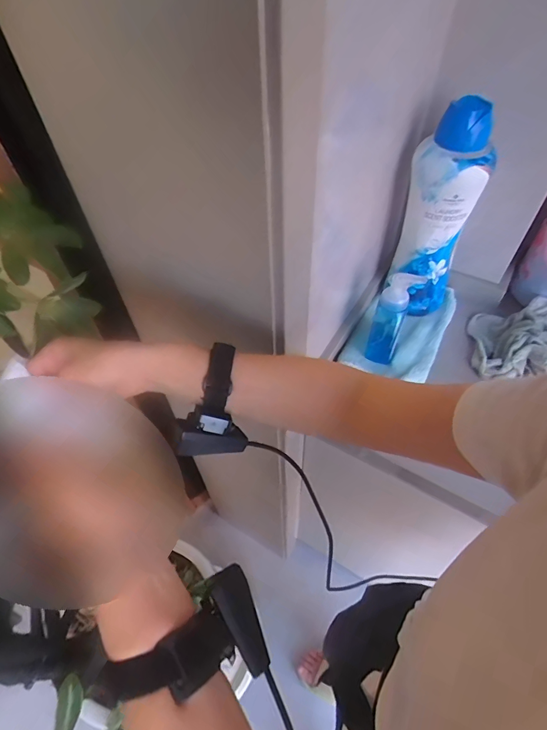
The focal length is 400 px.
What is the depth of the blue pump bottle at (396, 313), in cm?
65.4
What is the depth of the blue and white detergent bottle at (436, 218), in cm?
64.9
